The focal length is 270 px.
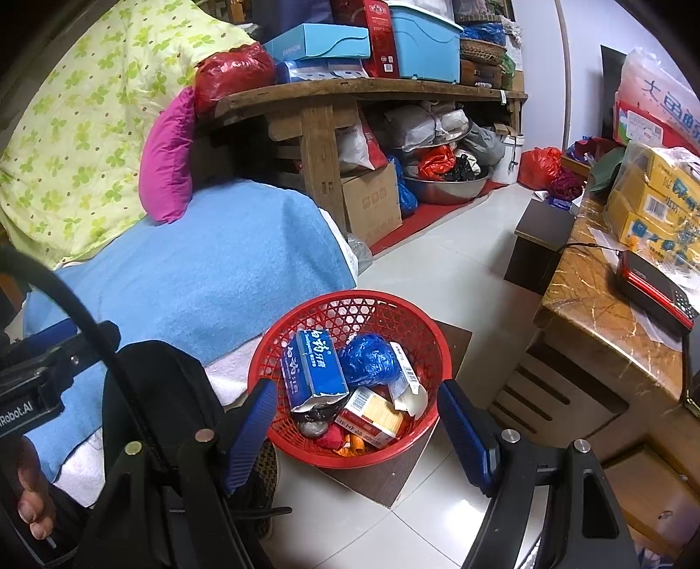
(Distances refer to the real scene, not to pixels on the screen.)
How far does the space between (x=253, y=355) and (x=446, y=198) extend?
1.231 m

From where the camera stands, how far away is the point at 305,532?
0.421 metres

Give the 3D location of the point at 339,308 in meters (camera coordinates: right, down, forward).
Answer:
(-0.021, 0.001, 0.395)

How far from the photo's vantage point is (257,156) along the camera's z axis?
101.5 centimetres

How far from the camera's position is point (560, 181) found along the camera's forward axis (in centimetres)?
115.6

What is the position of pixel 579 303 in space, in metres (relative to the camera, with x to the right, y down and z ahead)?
(0.208, -0.003, 0.184)

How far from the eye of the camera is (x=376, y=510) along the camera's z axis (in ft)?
1.456

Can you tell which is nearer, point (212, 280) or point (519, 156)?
point (212, 280)

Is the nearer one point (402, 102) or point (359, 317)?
point (359, 317)

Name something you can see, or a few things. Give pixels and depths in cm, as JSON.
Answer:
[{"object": "crumpled blue plastic bag", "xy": [370, 359], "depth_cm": 30.4}]

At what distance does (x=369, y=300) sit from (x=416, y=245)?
0.757m

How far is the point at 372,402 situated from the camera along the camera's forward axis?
32.8 cm

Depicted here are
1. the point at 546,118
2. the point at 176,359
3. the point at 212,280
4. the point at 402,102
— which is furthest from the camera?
the point at 546,118

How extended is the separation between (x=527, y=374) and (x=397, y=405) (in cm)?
18.2

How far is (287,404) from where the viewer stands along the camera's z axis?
0.336 metres

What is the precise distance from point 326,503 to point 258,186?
76.9cm

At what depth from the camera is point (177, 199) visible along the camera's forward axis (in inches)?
21.84

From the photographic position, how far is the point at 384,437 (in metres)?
0.310
